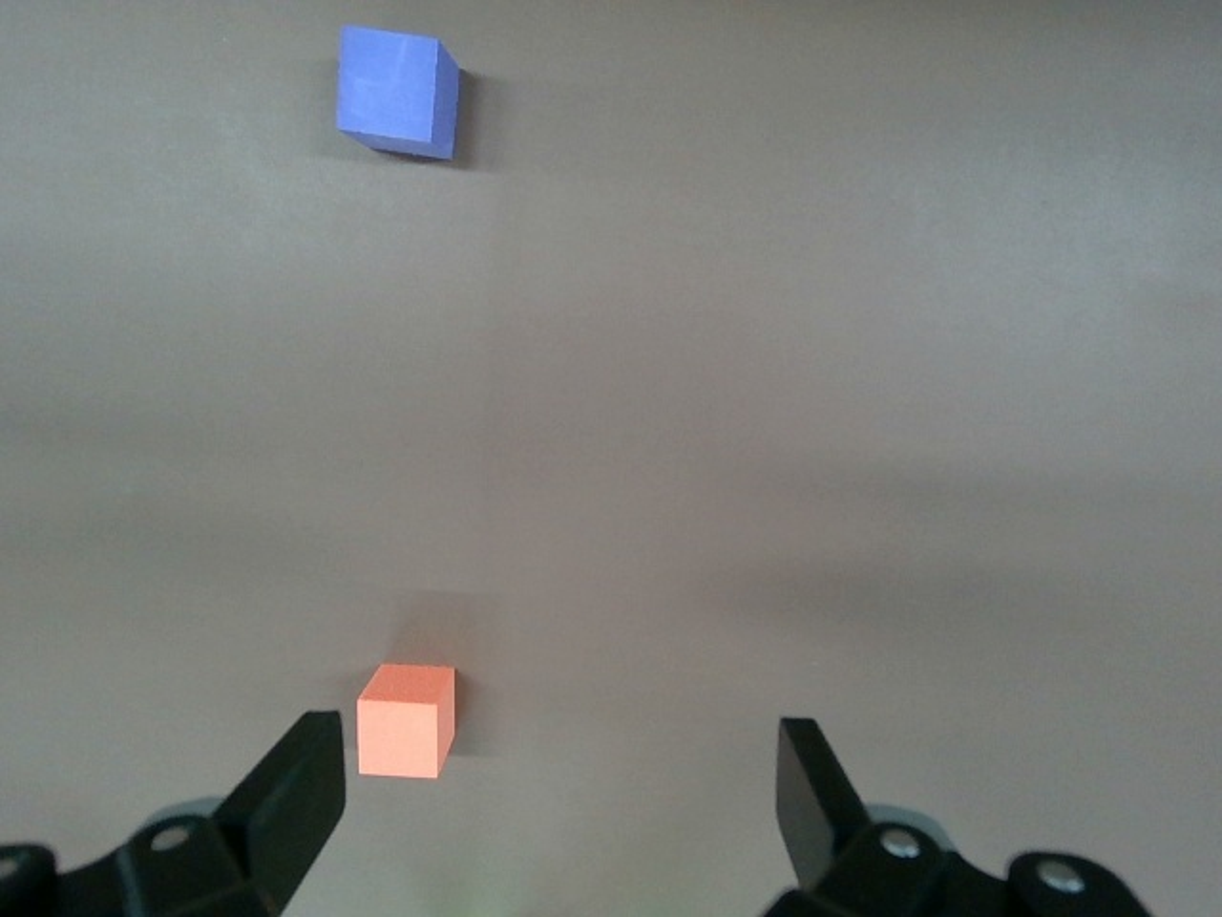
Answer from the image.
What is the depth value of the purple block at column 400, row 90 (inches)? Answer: approx. 18 inches
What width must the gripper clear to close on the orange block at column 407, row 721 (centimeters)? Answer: approx. 8 centimeters
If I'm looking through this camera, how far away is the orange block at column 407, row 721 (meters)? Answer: approx. 0.55 meters
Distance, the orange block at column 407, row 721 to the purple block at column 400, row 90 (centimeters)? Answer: approx. 43 centimeters
